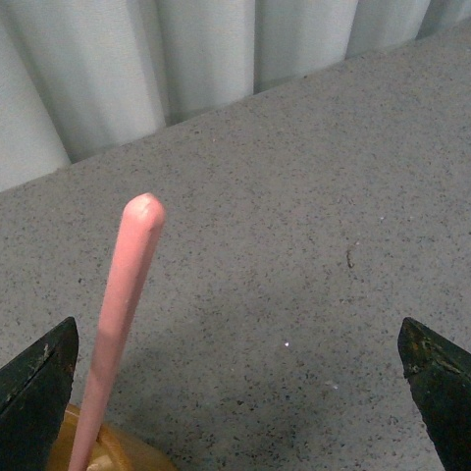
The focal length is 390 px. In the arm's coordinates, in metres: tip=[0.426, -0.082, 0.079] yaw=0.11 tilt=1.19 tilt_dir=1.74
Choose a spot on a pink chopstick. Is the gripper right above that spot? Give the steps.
Pink chopstick: at (144, 213)
Where the gripper would land: (250, 452)
Gap right in the image ~ -0.012 m
Gap up in the image ~ 0.006 m
Image right, in the arm's axes = (cos(yaw), sin(yaw)) = (cos(0.11), sin(0.11)) = (0.994, 0.110)
Image up, in the arm's axes = (-sin(yaw), cos(yaw)) = (-0.110, 0.994)
Move = gap right * image right + gap up * image up = -0.012 * (0.994, 0.110) + 0.006 * (-0.110, 0.994) = (-0.013, 0.005) m
Target = tip + move = (0.426, -0.082) + (-0.013, 0.005) = (0.413, -0.077) m
Length of the move = sqrt((-0.013)**2 + 0.005**2) = 0.014 m
Lined up (within 0.02 m)? 0.014 < 0.02, so yes
